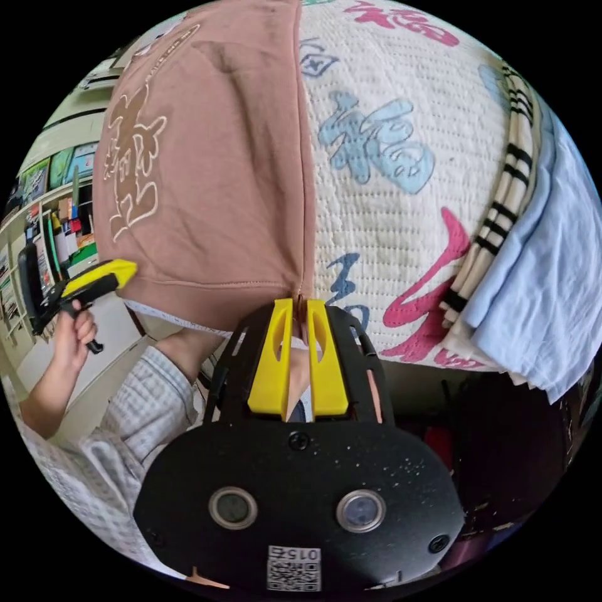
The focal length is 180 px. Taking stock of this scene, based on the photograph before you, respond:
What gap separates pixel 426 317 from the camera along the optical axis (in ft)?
0.576

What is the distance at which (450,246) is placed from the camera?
132mm

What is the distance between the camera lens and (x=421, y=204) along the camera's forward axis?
0.120m

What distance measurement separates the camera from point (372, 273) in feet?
0.566

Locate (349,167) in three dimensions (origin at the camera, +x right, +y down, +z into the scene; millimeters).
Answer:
(41, -123, 125)

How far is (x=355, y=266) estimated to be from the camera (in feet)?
0.577

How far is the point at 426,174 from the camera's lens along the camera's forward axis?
0.105 meters

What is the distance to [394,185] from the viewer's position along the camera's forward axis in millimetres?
120

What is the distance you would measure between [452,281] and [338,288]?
0.129 meters

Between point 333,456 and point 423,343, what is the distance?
21.0cm

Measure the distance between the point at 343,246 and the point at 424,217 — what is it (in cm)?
8.4

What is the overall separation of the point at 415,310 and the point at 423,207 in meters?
0.110

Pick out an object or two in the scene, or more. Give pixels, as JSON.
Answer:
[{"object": "garment", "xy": [213, 188]}, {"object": "quilted cover", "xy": [401, 157]}]

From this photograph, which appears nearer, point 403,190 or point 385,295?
point 403,190

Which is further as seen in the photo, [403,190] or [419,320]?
[419,320]

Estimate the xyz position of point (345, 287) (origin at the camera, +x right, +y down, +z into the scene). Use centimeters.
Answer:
(4.7, -2.1, 19.1)

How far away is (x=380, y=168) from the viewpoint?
0.379 ft
